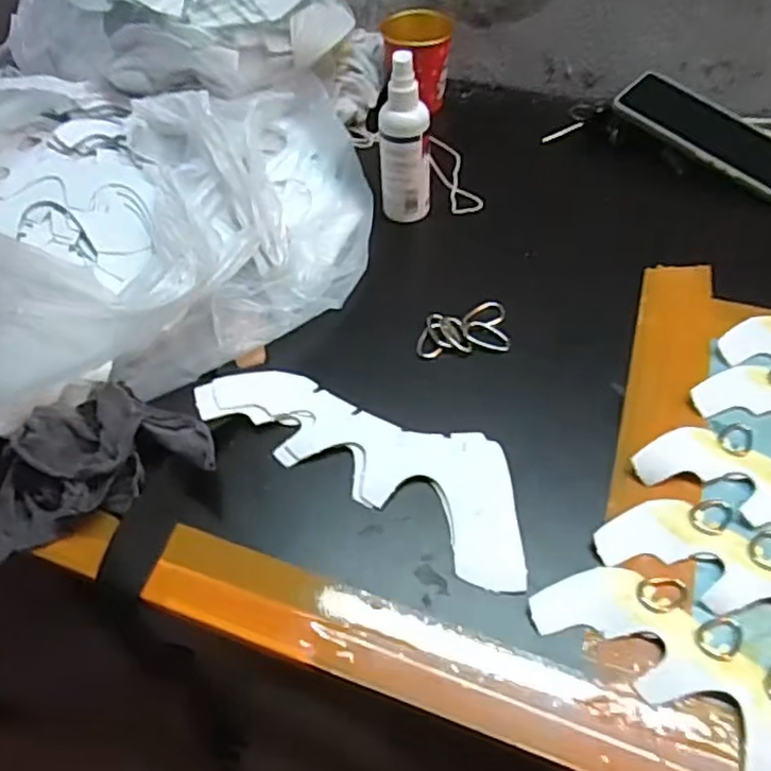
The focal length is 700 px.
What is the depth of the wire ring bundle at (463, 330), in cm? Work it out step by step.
Edge pixels: (415, 347), (510, 338)
Physical span ≈ 6.8 cm
Span in pixels = sqrt((510 - 415)^2 + (347 - 338)^2) = 95 px
Distance = focal length * physical span / span in pixels = 700 * 6.8 / 95 = 50.1 cm
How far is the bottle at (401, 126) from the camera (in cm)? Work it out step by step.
Edge pixels: (404, 49), (404, 223)
Physical span ≈ 13.5 cm
Span in pixels = 223 - 49 = 174 px
Distance = focal length * physical span / span in pixels = 700 * 13.5 / 174 = 54.3 cm
